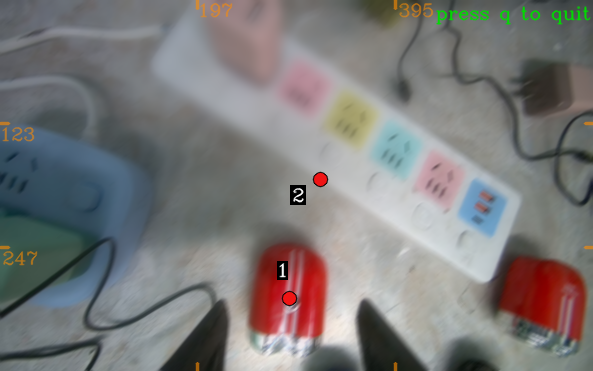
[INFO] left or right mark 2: Right.
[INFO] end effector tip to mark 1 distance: 0.053 m.
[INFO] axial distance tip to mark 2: 0.081 m.
